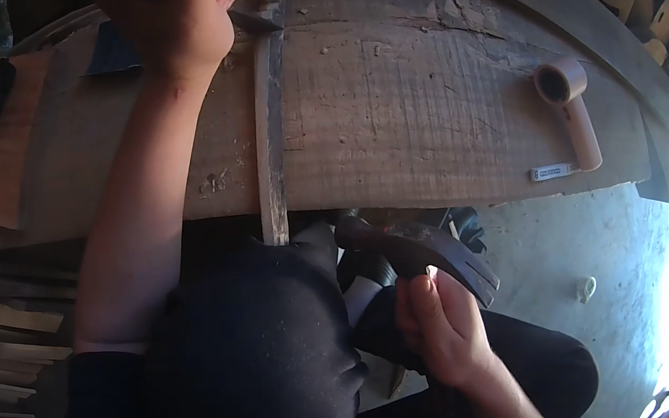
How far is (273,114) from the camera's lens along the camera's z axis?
305 mm

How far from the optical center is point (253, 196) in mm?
315

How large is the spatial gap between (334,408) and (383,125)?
0.903 ft

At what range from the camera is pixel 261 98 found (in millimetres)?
301

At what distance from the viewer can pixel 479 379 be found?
229mm

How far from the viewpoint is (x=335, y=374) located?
0.160m

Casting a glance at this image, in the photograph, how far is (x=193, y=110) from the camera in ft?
0.620

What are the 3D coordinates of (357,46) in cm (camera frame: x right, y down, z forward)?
(2.6, -18.3, 33.0)

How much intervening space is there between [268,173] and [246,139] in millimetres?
46

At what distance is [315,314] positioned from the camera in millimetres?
176

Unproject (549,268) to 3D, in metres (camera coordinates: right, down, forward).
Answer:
(0.586, 0.147, 0.729)

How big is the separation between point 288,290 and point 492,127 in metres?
0.317

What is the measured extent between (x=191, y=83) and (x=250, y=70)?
159 mm

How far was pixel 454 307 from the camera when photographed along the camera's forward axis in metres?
0.235

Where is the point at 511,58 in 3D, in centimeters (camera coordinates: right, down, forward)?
(24.0, -21.1, 36.1)

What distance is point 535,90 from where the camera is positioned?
1.193 feet

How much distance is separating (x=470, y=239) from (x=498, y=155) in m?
0.365
